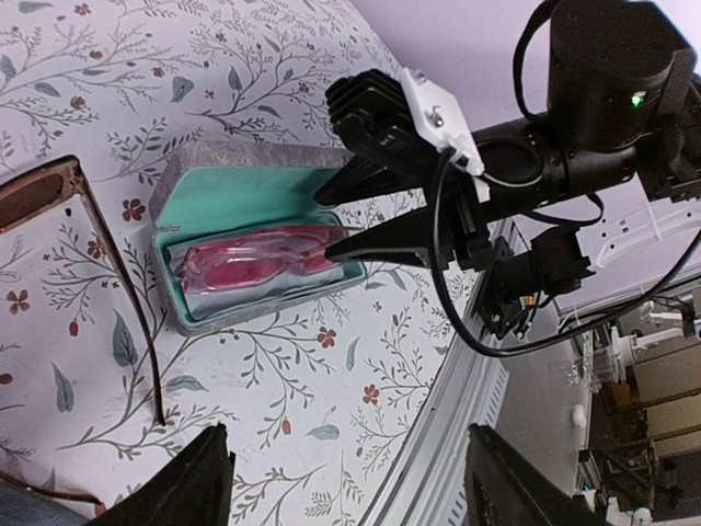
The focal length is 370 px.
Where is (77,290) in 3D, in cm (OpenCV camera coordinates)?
(-15.1, 1.8, 17.1)

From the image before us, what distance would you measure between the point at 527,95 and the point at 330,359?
22.00 inches

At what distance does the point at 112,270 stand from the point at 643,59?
0.286 metres

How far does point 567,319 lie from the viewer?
0.703 metres

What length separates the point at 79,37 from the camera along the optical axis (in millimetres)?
207

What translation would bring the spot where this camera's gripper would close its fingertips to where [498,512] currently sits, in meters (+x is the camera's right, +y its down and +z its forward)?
(0.037, 0.010, -0.022)

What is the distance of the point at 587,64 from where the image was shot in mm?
113

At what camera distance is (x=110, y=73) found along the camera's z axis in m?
0.221

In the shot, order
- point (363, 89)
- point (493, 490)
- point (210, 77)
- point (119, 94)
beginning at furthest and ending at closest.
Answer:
point (210, 77)
point (119, 94)
point (363, 89)
point (493, 490)

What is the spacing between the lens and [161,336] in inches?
7.80

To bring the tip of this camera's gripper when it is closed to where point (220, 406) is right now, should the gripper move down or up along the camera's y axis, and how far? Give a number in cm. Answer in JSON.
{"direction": "down", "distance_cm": 3.9}

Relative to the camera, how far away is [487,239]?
7.06 inches

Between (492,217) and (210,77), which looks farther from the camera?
(210,77)

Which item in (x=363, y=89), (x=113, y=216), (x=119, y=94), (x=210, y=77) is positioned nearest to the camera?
(x=363, y=89)

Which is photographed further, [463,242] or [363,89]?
[463,242]

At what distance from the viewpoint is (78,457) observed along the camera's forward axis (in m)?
0.140

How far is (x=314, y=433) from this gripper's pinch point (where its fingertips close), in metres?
0.169

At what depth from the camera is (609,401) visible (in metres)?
3.349

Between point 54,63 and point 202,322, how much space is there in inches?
8.74

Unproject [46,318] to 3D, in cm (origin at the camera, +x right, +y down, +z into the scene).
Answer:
(-16.1, 3.2, 15.4)

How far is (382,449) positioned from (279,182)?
22.4 centimetres

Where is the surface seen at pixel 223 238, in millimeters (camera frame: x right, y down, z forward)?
(-76, -12, 223)

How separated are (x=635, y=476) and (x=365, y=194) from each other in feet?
12.296

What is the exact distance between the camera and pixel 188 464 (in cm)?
7.0

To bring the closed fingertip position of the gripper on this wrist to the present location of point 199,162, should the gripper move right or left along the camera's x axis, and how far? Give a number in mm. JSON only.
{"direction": "left", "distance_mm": 69}

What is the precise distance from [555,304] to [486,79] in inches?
19.35

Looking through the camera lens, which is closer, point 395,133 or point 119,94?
point 395,133
